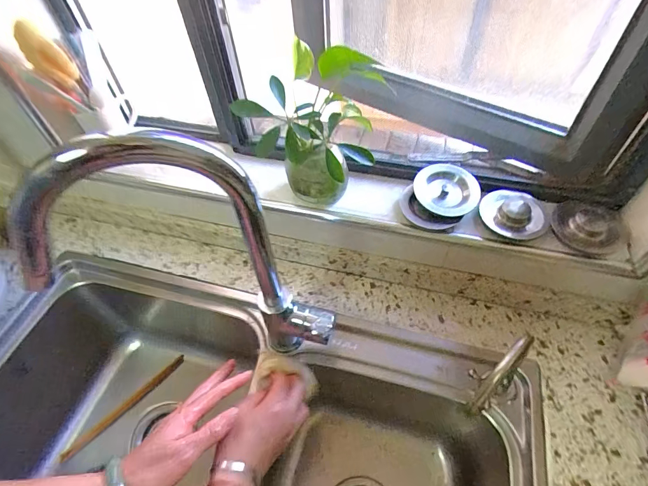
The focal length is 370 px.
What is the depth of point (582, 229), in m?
0.46
